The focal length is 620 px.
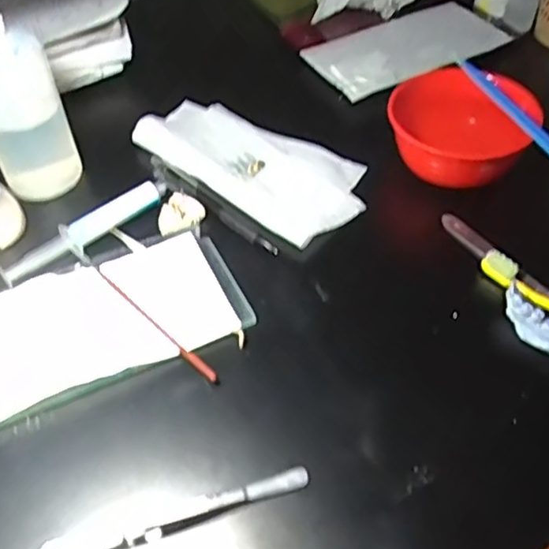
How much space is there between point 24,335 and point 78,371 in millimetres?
48

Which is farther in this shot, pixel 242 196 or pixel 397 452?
pixel 242 196

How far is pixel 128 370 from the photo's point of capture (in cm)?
38.7

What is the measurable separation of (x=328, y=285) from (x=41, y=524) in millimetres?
229

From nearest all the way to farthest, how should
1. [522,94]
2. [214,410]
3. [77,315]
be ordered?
[214,410]
[77,315]
[522,94]

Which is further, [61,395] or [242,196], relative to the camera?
[242,196]

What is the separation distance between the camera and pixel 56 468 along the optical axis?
351 mm

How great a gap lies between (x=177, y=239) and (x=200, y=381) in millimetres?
117

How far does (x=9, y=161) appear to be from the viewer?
0.485 m

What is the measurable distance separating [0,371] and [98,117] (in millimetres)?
307

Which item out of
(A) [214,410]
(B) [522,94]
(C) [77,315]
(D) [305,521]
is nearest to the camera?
(D) [305,521]

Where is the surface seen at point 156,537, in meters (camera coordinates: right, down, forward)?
(-0.062, 0.137, 0.325)

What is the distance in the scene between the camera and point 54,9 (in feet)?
2.020

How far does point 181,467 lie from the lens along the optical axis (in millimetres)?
352

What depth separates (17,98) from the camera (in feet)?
1.464

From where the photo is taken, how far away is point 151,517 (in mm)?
331

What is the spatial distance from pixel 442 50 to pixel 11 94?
41.1 cm

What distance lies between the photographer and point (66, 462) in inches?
13.91

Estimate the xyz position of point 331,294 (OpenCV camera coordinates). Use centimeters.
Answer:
(3.9, 1.4, 42.5)

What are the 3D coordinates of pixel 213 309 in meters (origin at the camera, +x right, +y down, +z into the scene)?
(-0.041, 0.023, 0.414)

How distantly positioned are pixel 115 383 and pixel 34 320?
0.077 meters

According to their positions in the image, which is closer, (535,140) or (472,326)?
(472,326)

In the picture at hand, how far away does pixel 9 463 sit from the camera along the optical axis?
1.158ft
